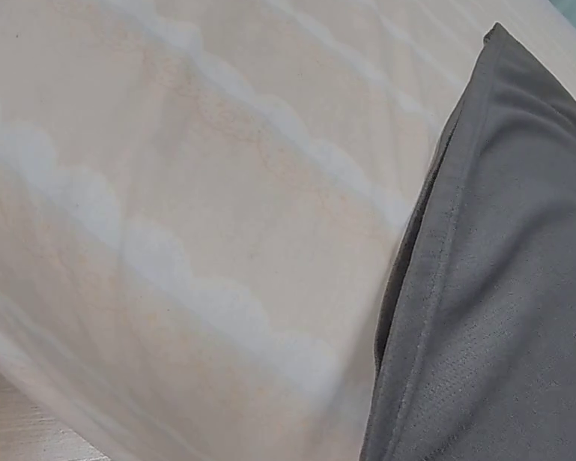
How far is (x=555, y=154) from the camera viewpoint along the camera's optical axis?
263 millimetres

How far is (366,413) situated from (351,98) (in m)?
0.144

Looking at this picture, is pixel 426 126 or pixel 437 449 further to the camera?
pixel 426 126

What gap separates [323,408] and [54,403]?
0.642 ft

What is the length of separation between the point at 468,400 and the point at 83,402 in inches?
7.41

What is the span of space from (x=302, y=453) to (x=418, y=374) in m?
0.048

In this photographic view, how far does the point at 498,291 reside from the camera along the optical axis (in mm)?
160

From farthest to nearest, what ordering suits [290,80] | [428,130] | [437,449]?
[428,130] → [290,80] → [437,449]

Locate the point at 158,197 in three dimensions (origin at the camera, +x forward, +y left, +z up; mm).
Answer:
(124, 41, 11)

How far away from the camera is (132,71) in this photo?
0.469 feet

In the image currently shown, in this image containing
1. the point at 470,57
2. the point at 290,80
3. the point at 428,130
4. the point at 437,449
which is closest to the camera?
the point at 437,449

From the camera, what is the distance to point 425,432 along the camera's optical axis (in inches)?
4.51

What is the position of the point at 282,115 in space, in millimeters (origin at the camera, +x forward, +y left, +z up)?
(162, 3, 48)

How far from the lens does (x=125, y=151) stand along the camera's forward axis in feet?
0.417

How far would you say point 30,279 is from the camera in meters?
0.126

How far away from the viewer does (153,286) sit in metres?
0.116

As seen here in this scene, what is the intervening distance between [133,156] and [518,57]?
34.9 centimetres

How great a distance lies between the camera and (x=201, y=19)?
172 mm

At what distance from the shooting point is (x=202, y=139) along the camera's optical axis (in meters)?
0.140

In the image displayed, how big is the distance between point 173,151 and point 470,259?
129mm

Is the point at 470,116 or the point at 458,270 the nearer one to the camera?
the point at 458,270

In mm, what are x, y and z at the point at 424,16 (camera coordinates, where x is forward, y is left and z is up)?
(296, -105, 182)

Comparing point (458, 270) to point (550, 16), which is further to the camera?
point (550, 16)
